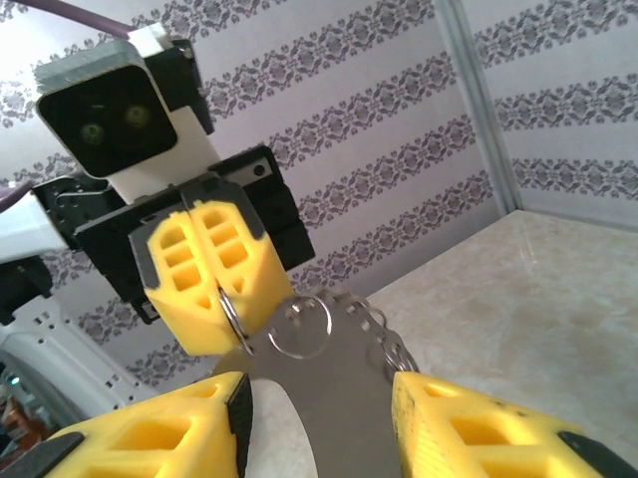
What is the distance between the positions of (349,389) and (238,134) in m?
0.667

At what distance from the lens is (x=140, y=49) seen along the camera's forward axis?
0.509ft

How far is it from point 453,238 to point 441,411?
87.8 centimetres

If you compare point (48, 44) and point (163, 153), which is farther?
point (48, 44)

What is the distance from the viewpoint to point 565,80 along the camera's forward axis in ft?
2.090

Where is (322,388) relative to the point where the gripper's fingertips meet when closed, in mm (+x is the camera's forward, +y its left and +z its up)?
(43, 0, -15)

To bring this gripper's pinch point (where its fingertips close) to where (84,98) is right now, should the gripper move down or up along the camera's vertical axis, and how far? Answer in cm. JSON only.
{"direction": "up", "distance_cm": 8.9}

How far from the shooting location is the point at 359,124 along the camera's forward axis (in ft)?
2.581

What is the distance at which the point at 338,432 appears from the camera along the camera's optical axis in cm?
13.6

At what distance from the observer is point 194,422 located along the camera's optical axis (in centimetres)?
6.8

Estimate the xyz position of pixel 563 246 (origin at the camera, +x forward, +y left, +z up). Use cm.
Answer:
(66.7, -41.9, -0.6)

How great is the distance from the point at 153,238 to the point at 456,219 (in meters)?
0.823

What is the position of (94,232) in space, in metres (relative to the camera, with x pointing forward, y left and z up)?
(0.174, 0.101, 0.005)

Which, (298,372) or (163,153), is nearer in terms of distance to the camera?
(298,372)

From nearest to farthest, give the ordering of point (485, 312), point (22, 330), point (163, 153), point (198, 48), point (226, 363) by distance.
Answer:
point (226, 363)
point (163, 153)
point (22, 330)
point (485, 312)
point (198, 48)

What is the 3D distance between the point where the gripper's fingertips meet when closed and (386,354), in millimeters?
53

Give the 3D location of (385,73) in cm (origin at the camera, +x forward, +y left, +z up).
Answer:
(77.6, -13.1, 33.8)

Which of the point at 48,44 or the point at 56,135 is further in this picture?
the point at 48,44

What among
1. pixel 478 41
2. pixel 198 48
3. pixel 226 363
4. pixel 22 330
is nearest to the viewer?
pixel 226 363

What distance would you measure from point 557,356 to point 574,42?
47.1 cm

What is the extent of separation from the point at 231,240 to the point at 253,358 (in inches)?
1.86

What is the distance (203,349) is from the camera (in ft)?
0.471

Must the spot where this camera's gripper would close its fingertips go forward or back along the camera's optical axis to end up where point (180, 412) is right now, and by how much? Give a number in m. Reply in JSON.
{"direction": "back", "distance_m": 0.022}

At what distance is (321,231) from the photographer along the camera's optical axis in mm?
816

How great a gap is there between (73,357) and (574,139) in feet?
2.688

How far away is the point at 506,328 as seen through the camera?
557mm

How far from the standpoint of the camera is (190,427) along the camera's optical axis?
2.67 inches
